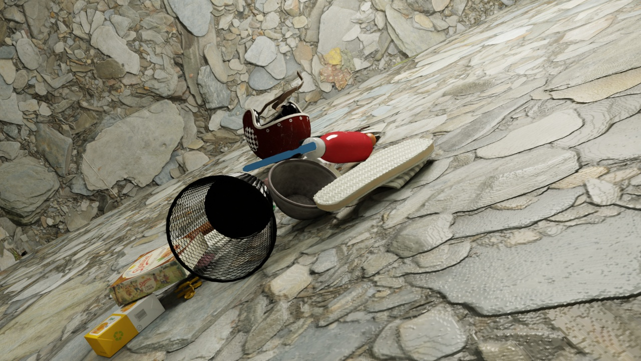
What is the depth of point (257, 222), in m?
1.04
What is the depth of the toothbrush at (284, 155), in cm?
93.5
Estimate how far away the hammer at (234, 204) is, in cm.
104.9
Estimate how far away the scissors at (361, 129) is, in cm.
115.6
